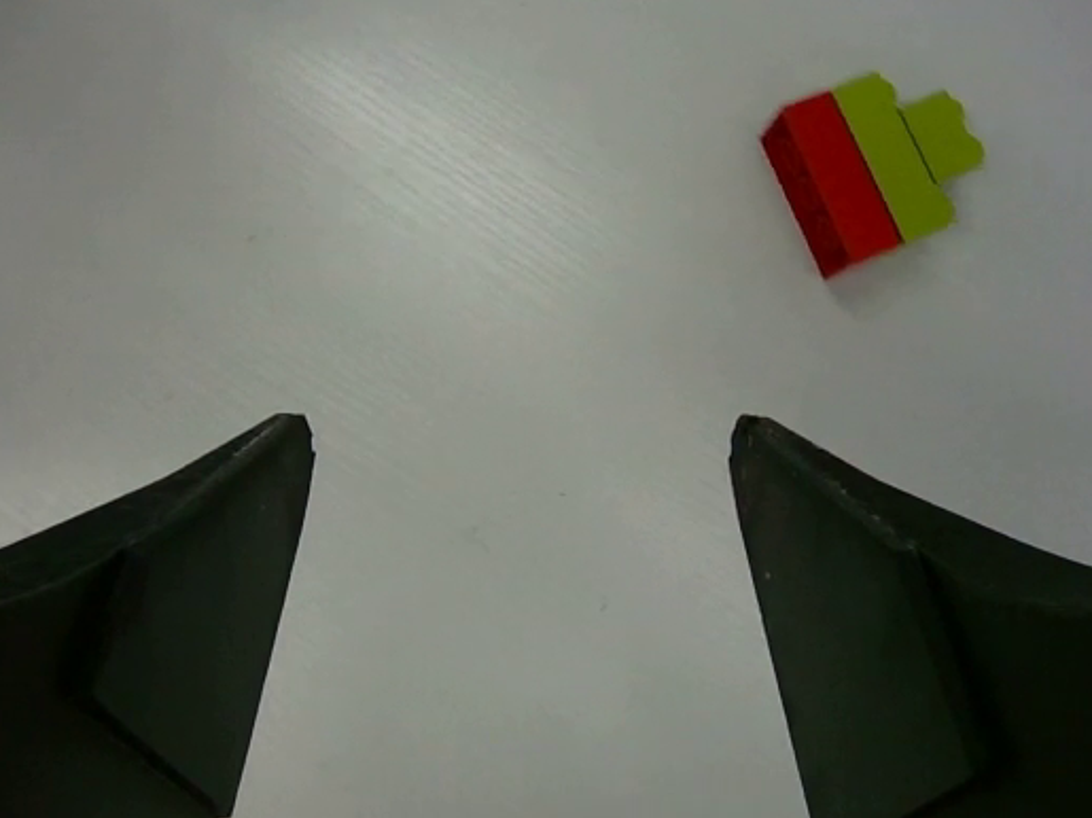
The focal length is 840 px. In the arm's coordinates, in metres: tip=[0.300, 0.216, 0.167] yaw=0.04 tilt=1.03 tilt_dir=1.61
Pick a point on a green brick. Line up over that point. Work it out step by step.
Green brick: at (921, 208)
Where the gripper would land: (526, 451)
Gap right in the picture ≈ 0.139 m
Gap up in the picture ≈ 0.082 m
Picture right, in the arm's axes = (cos(yaw), sin(yaw)) = (cos(0.04), sin(0.04)) = (0.999, 0.040)
Picture up, in the arm's axes = (-sin(yaw), cos(yaw)) = (-0.040, 0.999)
Move = gap right · picture right + gap up · picture up = 0.139 · (0.999, 0.040) + 0.082 · (-0.040, 0.999) = (0.136, 0.087) m
New position = tip + move = (0.300, 0.216) + (0.136, 0.087) = (0.436, 0.303) m
Distance to move = √(0.136² + 0.087²) = 0.161 m
Lined up already (within 0.02 m)? 0.161 ≥ 0.02, so no
